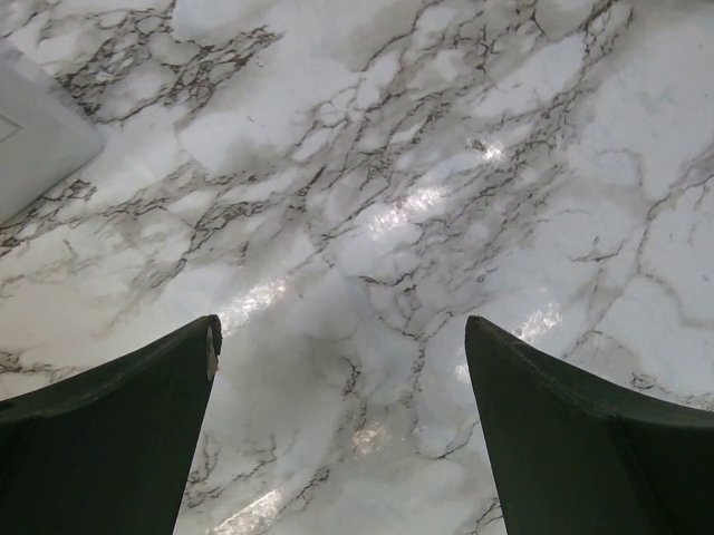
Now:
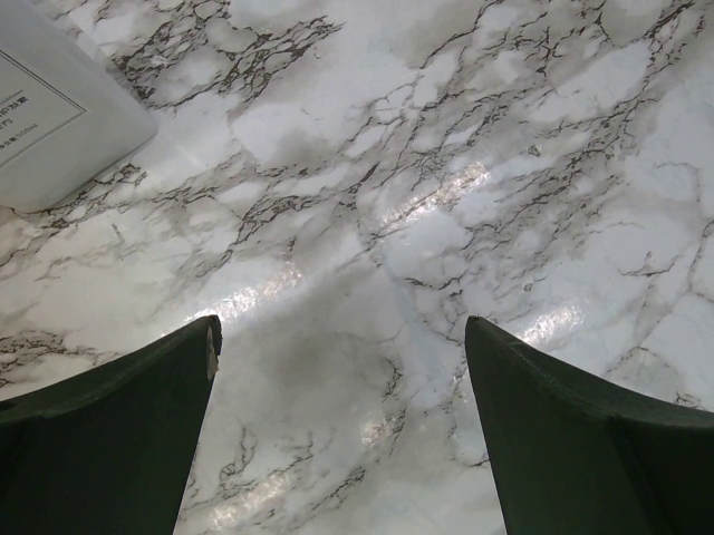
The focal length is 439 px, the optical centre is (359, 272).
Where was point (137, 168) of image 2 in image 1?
[87, 184]
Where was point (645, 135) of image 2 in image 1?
[585, 124]
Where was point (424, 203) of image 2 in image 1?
[373, 202]
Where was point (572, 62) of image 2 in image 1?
[510, 58]
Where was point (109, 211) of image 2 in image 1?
[60, 227]
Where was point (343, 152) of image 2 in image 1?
[290, 156]
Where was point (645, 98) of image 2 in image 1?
[583, 89]
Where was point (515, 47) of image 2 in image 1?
[454, 46]
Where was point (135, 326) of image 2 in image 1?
[92, 339]
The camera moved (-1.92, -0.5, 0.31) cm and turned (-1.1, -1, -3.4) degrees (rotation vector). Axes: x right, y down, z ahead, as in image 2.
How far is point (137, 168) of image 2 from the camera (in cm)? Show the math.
Match in image 1: (87, 184)
Lens distortion: small
With the camera's turn undone = (87, 184) rotated by (1.1, 1, 3.4) degrees = (102, 160)
Parallax in x = 102 - 137 = -35 px
Pixels from centre = 102 - 359 = -257 px
Depth = (focal length * move right - pixels from centre * move ahead) / parallax = (439 * (-1.92) - (-257) * 0.31) / (-35) = (-842.88 - (-79.67)) / (-35) = -763.21 / (-35) = 21.8 cm
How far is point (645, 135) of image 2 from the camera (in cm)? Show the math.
Match in image 1: (585, 124)
Lens distortion: small
With the camera's turn undone = (585, 124) rotated by (1.1, 1, 3.4) degrees = (605, 127)
Parallax in x = 605 - 645 = -40 px
Pixels from centre = 605 - 359 = 246 px
Depth = (focal length * move right - pixels from centre * move ahead) / parallax = (439 * (-1.92) - 246 * 0.31) / (-40) = (-842.88 - 76.26) / (-40) = -919.14 / (-40) = 23.0 cm
